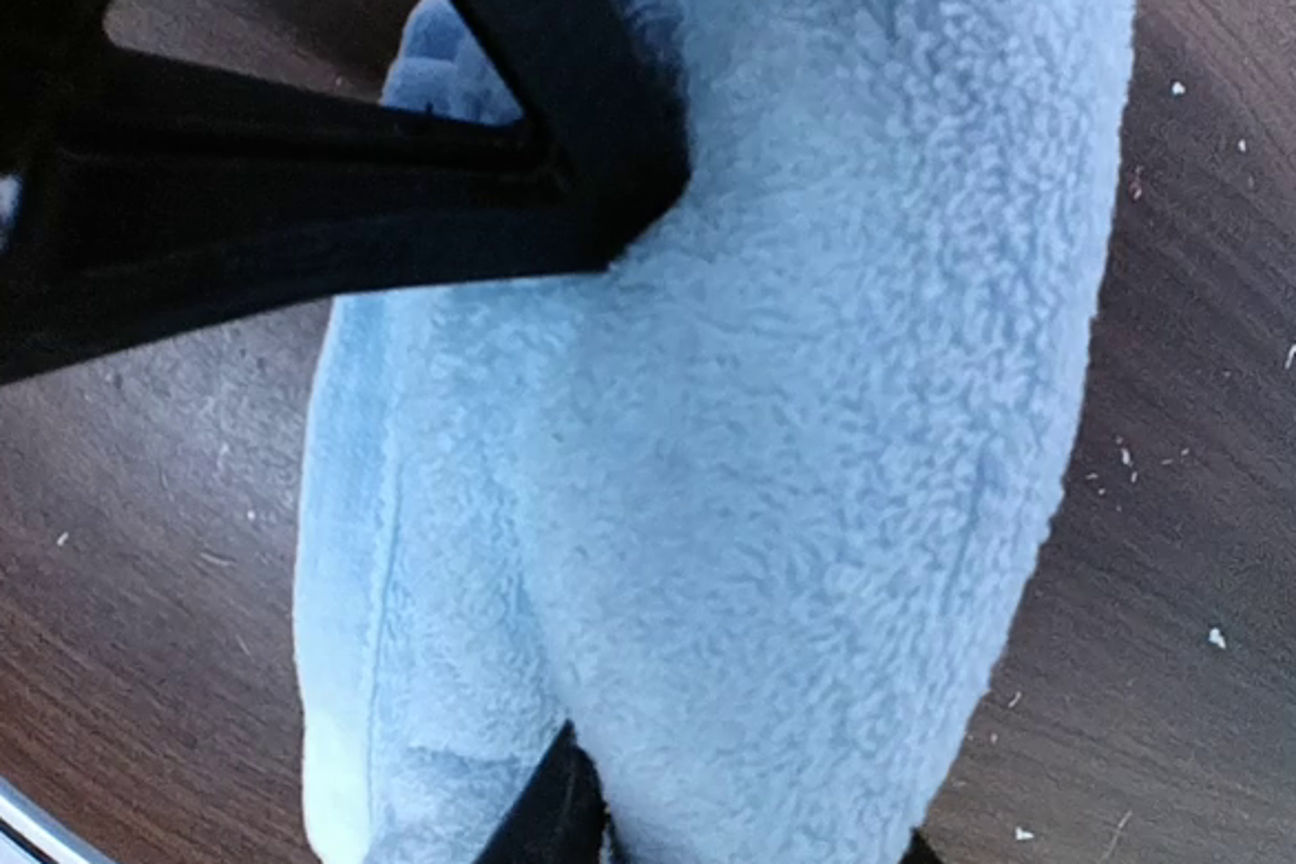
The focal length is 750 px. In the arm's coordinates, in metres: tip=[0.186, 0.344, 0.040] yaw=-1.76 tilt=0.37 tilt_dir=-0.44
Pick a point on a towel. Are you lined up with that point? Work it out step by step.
Towel: at (708, 502)
Spot straight below the gripper: (704, 746)
Error right in the picture ≈ -0.001 m
Error up in the picture ≈ 0.041 m
Picture right, in the arm's axes = (cos(yaw), sin(yaw)) = (cos(-1.76), sin(-1.76)) = (-0.188, -0.982)
Picture up, in the arm's axes = (-sin(yaw), cos(yaw)) = (0.982, -0.188)
Move = error right · picture right + error up · picture up = -0.001 · (-0.188, -0.982) + 0.041 · (0.982, -0.188) = (0.040, -0.007) m
New position = tip + move = (0.186, 0.344) + (0.040, -0.007) = (0.226, 0.337) m
Distance to move = √(0.040² + (-0.007)²) = 0.041 m
Lined up (within 0.02 m)? 0.041 ≥ 0.02, so no
